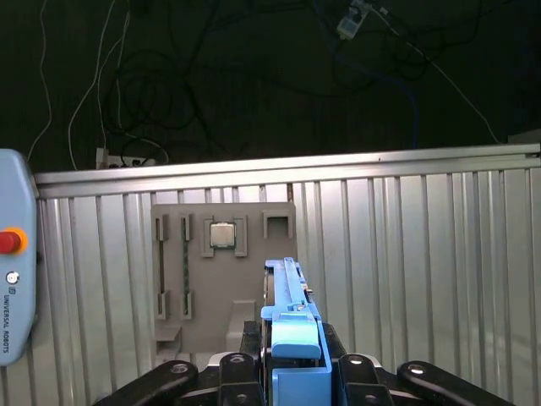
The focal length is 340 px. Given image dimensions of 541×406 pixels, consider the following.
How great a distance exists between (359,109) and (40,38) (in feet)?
4.235

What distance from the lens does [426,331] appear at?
501mm

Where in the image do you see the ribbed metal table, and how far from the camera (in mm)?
[423, 255], 498 mm

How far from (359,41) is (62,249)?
4.175 ft

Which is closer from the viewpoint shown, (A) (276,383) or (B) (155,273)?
(A) (276,383)

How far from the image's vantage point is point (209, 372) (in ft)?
0.344

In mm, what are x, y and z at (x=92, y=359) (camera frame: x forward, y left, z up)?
(493, 265, -227)

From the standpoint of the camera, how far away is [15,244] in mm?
435

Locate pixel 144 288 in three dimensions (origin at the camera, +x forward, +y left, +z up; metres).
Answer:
(0.491, 0.185, -0.120)

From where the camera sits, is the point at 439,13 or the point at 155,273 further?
the point at 439,13

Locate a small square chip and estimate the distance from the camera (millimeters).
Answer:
[221,234], 469 millimeters

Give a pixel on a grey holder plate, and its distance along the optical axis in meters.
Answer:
(190,280), 0.480 meters

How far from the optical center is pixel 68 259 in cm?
48.6

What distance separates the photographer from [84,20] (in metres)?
1.298

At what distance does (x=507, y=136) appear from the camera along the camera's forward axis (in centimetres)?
134.6

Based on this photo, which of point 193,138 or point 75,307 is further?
point 193,138

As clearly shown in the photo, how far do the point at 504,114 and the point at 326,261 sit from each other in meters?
1.294

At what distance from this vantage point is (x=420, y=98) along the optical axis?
1327 mm

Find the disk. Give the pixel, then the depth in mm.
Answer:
(287, 292), 171 mm

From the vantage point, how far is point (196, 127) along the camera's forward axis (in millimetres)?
1312

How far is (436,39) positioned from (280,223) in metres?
1.259
